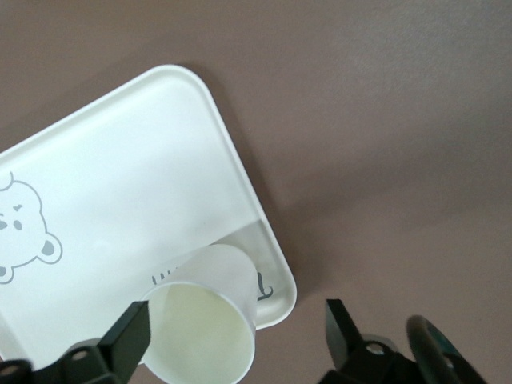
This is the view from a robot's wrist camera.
Aiming the tool tip at the cup without moving forward requires 1.9 centimetres left and 3.8 centimetres down.
You point straight at the tray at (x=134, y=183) after moving 8.9 centimetres left and 5.7 centimetres up.
The distance from the camera to the tray is 25.0 centimetres.
The cup lies at roughly 20.3 centimetres from the camera.
